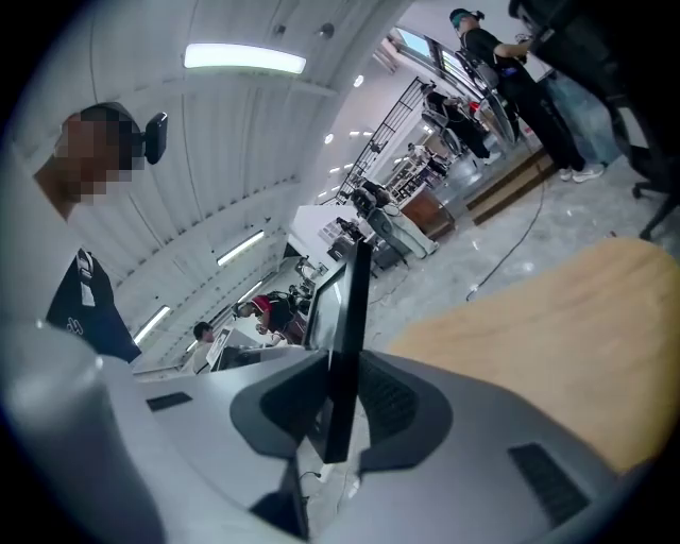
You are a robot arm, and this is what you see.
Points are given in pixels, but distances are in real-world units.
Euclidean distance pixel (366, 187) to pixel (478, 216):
1.51 m
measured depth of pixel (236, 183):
2.02 m
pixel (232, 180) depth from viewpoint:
1.90 m
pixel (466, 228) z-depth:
1.71 m
